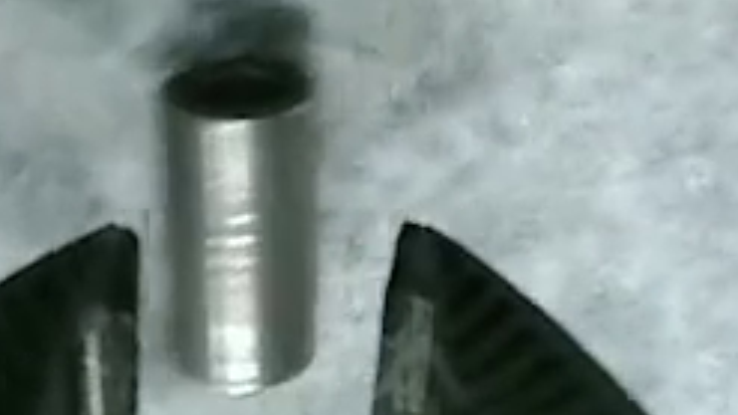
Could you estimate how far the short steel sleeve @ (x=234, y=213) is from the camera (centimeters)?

Around 14.5 cm.

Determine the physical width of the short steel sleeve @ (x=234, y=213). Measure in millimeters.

Around 18 mm.

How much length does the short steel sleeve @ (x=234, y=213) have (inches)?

Around 1.5 in.

